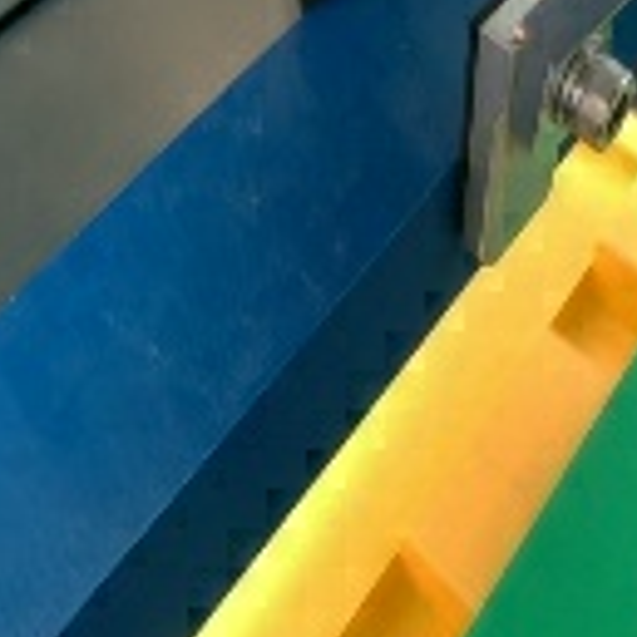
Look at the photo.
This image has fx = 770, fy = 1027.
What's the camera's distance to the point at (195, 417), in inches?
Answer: 4.6 inches
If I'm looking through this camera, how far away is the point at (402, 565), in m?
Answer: 0.225 meters
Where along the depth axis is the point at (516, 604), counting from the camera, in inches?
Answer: 6.9 inches
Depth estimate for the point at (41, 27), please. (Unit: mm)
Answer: 430 millimeters
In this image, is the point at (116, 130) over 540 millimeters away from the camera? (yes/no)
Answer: no
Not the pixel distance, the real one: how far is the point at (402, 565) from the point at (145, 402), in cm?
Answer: 12.8 centimeters
